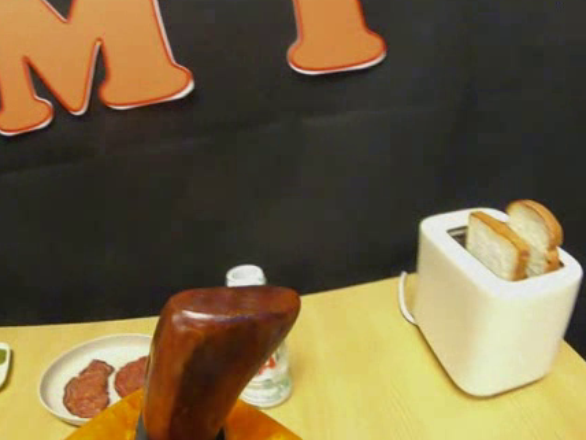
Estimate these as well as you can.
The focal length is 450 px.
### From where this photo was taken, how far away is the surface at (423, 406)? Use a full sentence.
In camera coordinates, the surface at (423, 406) has a depth of 43.2 centimetres.

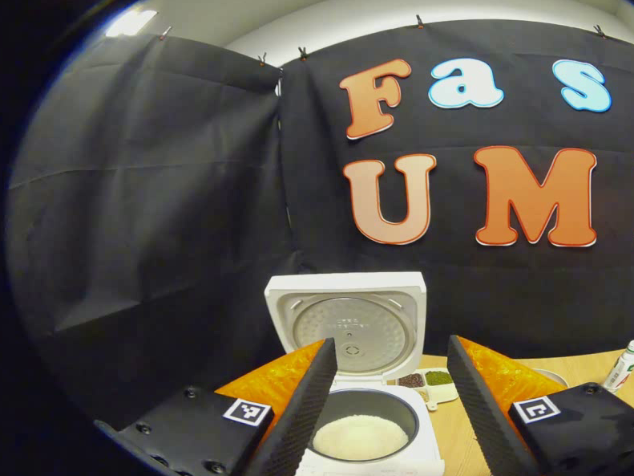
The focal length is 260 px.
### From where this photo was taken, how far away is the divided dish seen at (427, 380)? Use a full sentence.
In camera coordinates, the divided dish seen at (427, 380) has a depth of 54.7 centimetres.

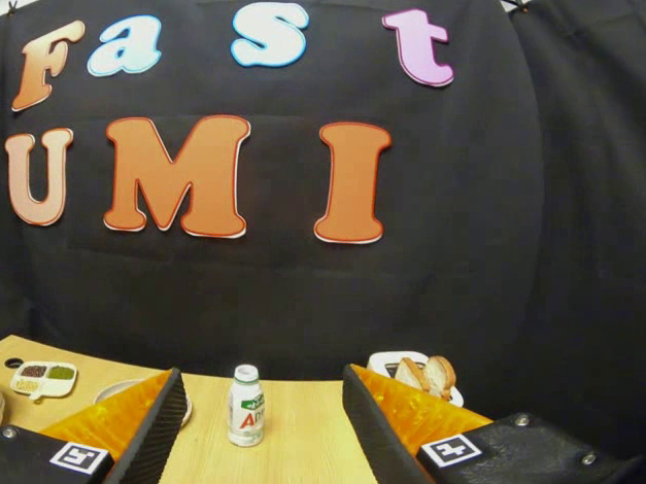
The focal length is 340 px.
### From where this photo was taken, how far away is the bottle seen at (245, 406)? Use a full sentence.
In camera coordinates, the bottle seen at (245, 406) has a depth of 44.0 centimetres.

